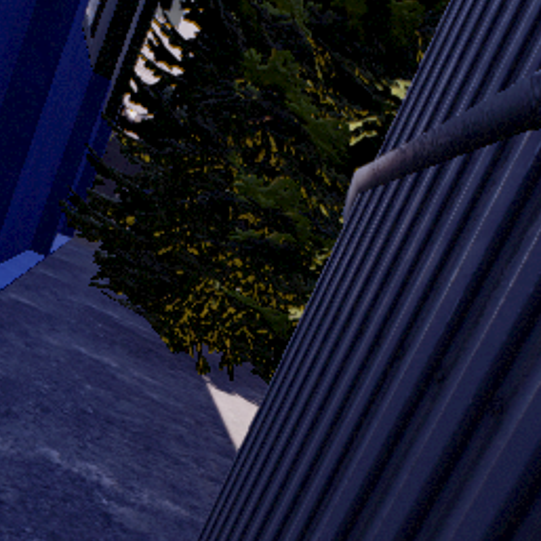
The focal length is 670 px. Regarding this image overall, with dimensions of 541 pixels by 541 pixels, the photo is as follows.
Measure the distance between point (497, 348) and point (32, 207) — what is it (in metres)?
16.9

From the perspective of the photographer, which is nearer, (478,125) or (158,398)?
(478,125)

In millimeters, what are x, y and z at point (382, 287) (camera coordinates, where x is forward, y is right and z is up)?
(1764, 277, -61)

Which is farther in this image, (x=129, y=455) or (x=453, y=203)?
(x=129, y=455)

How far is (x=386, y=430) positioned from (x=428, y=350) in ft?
0.55

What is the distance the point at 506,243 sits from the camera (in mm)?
1199

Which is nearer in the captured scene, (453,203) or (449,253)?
(449,253)

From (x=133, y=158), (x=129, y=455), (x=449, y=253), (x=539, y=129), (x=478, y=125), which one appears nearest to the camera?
(x=539, y=129)

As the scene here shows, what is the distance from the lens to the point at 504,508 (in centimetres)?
88

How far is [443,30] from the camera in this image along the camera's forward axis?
264 cm

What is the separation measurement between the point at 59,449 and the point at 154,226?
23.0 feet

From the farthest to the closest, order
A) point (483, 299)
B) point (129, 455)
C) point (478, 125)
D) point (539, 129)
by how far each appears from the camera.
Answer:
1. point (129, 455)
2. point (478, 125)
3. point (539, 129)
4. point (483, 299)

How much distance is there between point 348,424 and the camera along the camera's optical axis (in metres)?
1.47

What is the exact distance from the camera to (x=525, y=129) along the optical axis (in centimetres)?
132

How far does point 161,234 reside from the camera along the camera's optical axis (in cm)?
1296

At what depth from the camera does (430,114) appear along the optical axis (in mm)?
2183

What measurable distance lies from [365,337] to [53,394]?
664 cm

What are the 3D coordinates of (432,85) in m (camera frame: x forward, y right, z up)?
(2.36, 0.50, 0.54)

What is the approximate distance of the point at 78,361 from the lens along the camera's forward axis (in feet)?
31.6

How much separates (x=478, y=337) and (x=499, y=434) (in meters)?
0.21

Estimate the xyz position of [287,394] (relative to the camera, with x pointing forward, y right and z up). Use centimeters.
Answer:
(230, 6, -44)

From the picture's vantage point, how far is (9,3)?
8251 millimetres

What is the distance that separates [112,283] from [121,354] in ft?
7.18
